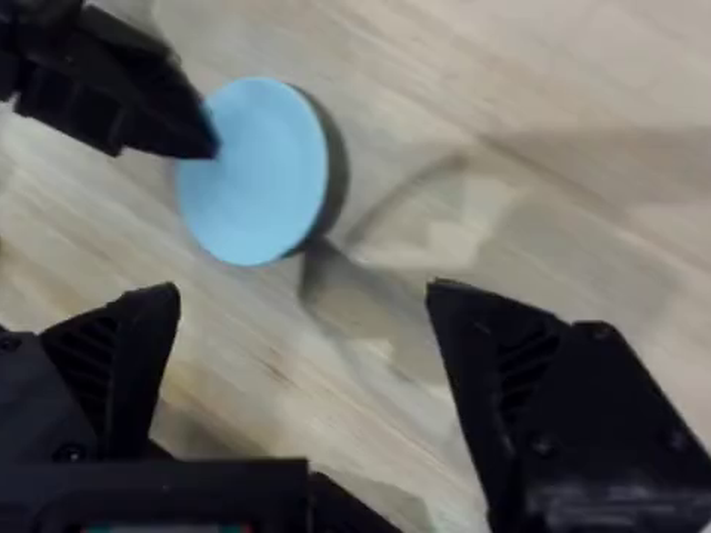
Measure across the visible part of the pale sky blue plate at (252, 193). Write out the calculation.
True span: about 11.8 cm
Edges: (217, 258), (294, 89)
Span in pixels = sqrt((294 - 217)^2 + (258 - 89)^2) = 186 px
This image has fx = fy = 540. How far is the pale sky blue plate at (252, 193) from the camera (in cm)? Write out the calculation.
Distance from the camera = focal length * true span / span in pixels = 540 * 11.8 / 186 = 34.3 cm
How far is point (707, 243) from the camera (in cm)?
28.3
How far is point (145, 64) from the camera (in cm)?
32.7
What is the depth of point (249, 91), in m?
0.33
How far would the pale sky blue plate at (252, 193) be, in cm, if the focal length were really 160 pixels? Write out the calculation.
Distance from the camera = focal length * true span / span in pixels = 160 * 11.8 / 186 = 10.2 cm
